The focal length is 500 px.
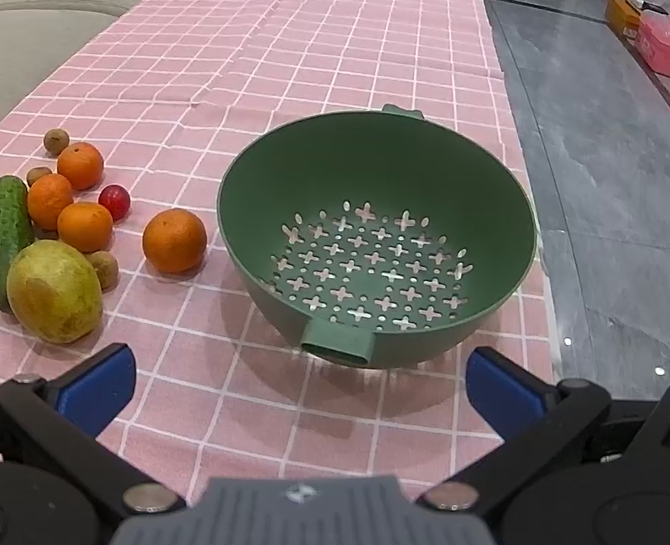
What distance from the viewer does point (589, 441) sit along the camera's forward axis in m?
0.08

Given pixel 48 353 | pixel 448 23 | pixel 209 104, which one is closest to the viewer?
pixel 48 353

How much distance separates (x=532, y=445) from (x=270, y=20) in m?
0.72

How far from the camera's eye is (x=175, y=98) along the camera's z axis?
1.695 ft

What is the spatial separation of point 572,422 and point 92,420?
0.10 meters

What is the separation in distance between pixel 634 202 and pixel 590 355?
1.625 feet

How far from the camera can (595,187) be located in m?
1.11

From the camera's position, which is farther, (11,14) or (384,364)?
(11,14)

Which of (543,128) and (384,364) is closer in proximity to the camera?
(384,364)

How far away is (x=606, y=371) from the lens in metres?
0.79

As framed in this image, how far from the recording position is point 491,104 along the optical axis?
541 mm

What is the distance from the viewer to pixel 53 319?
0.906 feet

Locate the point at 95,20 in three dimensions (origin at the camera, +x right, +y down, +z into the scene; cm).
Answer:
(-41.4, -43.4, 74.5)

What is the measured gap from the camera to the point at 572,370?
2.602 feet

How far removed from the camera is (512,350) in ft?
1.08

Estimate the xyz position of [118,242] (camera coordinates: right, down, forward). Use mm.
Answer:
(-168, -22, 375)

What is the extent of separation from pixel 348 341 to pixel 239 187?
0.14 metres

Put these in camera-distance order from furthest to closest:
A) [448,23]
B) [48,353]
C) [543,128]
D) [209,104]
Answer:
[543,128] > [448,23] > [209,104] > [48,353]

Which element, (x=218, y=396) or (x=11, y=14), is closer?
(x=218, y=396)

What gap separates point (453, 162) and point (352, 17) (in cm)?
45.2

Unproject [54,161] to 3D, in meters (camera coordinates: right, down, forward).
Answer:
(-0.275, -0.105, 0.442)

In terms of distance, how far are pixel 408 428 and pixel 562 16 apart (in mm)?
2285

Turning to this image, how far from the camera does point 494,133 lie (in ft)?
1.64
